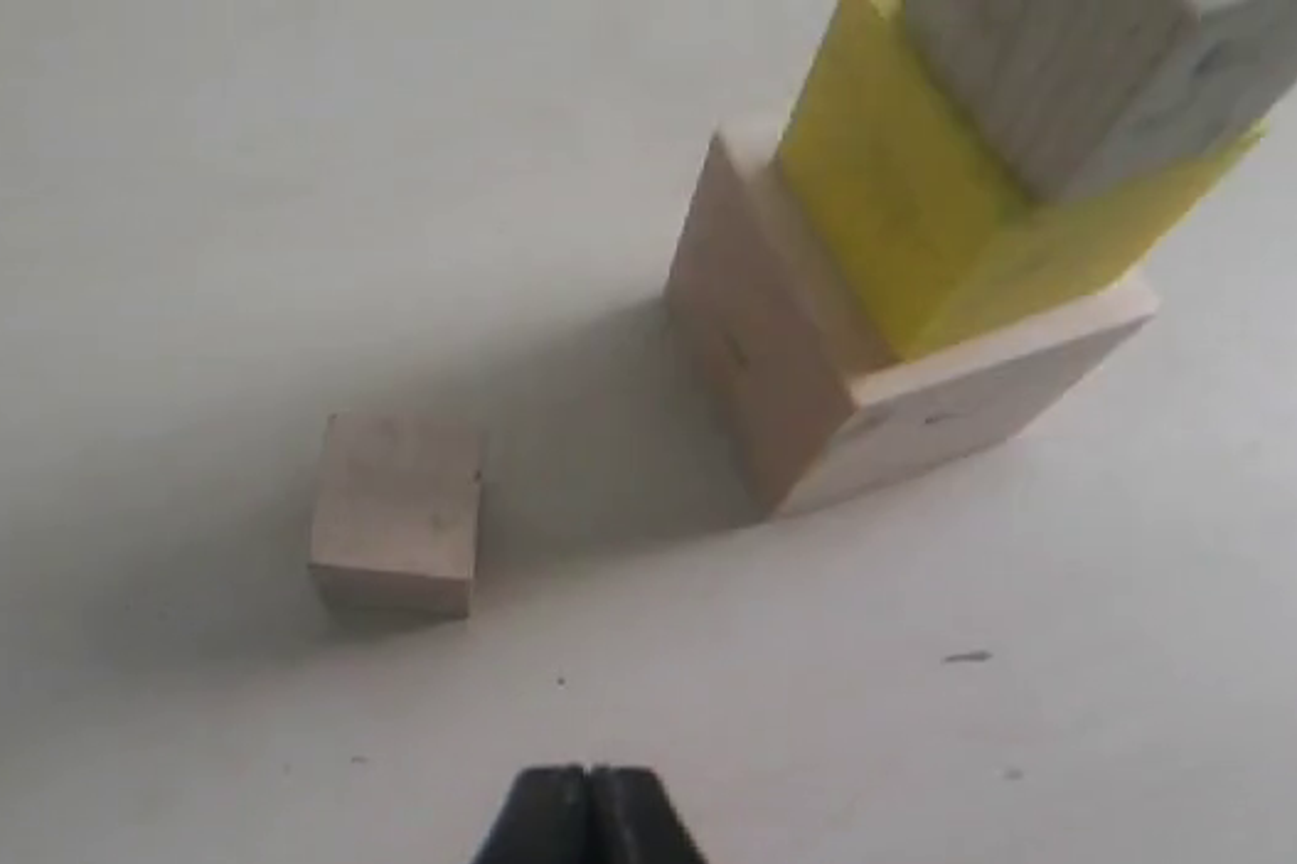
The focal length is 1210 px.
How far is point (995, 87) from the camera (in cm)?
20.9
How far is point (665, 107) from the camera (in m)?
0.383
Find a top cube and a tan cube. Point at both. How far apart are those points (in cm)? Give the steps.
Top cube: at (1091, 97), depth ~ 19.1 cm
Tan cube: at (833, 419), depth ~ 27.7 cm
Gap in the image plane ~ 4.8 cm
Depth gap = 27.7 - 19.1 = 8.6 cm
Straight-line distance = sqrt(gap in the image plane**2 + depth gap**2) = sqrt(4.8**2 + 8.6**2) = 9.8 cm
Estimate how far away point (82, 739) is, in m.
0.299
